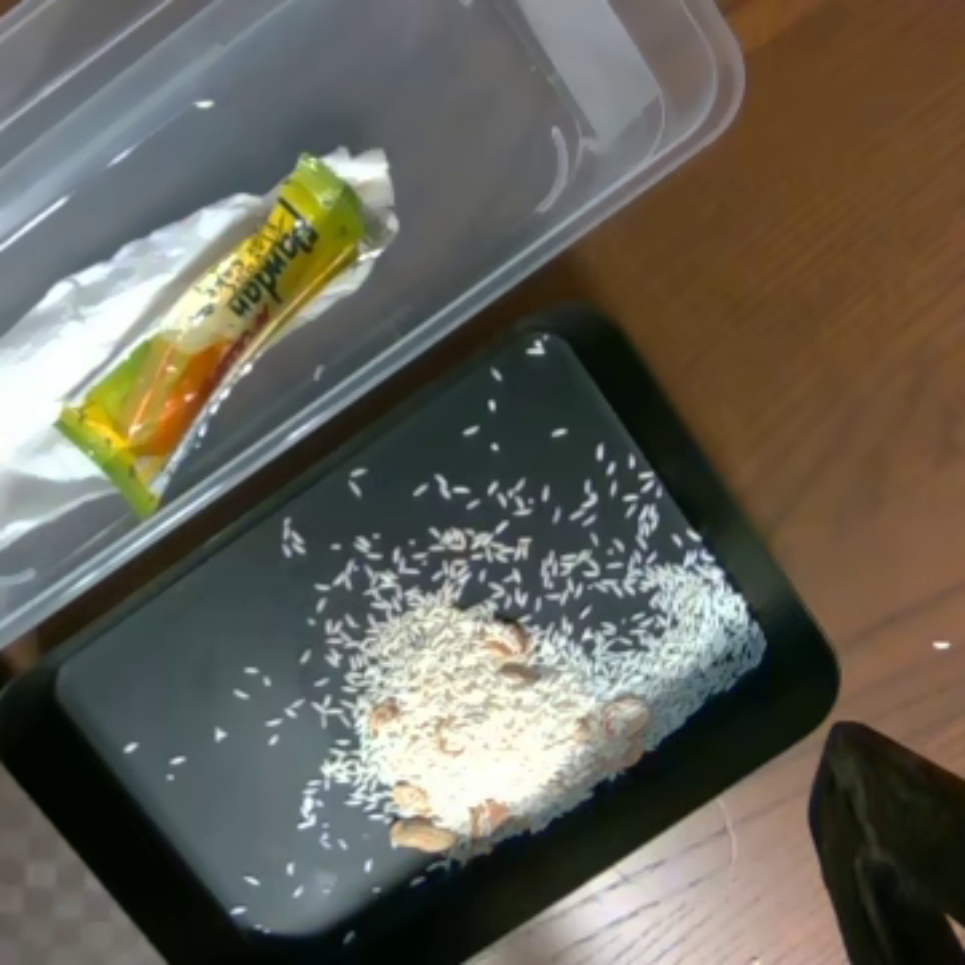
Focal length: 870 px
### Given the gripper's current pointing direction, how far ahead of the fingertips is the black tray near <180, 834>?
Around 19.4 centimetres forward.

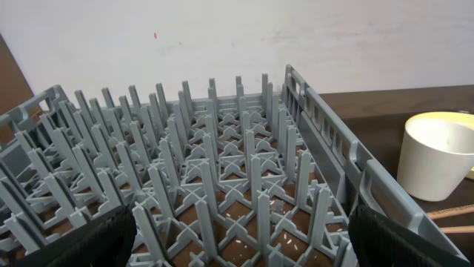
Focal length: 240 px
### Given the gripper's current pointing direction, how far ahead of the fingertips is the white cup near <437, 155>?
Around 15.5 centimetres forward.

